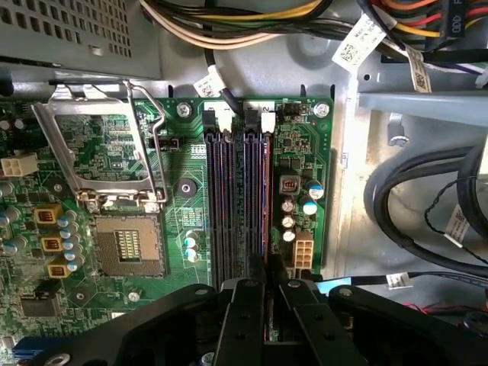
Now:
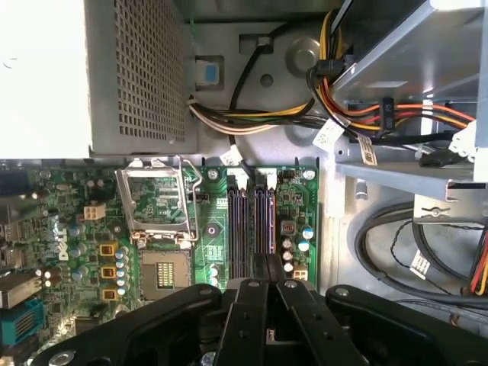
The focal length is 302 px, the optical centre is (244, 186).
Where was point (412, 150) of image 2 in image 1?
[474, 73]
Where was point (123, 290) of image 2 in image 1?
[74, 266]
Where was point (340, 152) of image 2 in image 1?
[366, 76]
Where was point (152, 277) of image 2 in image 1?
[111, 248]
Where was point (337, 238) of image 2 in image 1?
[352, 195]
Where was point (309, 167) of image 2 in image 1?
[321, 99]
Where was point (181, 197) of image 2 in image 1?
[138, 144]
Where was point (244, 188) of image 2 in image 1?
[228, 130]
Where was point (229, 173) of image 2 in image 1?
[206, 108]
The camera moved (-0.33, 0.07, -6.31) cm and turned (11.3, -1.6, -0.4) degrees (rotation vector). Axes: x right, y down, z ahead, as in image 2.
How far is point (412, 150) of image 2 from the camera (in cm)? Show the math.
Match in image 1: (474, 73)
Lens distortion: small
With the camera's turn undone = (474, 73) rotated by (-11.3, 1.6, 0.4) degrees = (476, 137)
Shift in x = 476 - 412 = 64 px
Pixels from centre = 476 - 244 = 232 px
Depth = (focal length * move right - pixels from centre * move ahead) / shift = (302 * (-0.33) - 232 * (-6.31)) / 64 = (-99.66 - (-1463.92)) / 64 = 1364.26 / 64 = 21.3 cm
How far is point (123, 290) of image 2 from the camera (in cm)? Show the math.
Match in image 1: (74, 266)
Lens distortion: small
With the camera's turn undone = (74, 266) rotated by (-11.3, 1.6, 0.4) degrees = (72, 331)
Shift in x = 72 - 123 = -51 px
Pixels from centre = 72 - 244 = -172 px
Depth = (focal length * move right - pixels from centre * move ahead) / shift = (302 * (-0.33) - (-172) * (-6.31)) / (-51) = (-99.66 - 1085.32) / (-51) = -1184.98 / (-51) = 23.2 cm
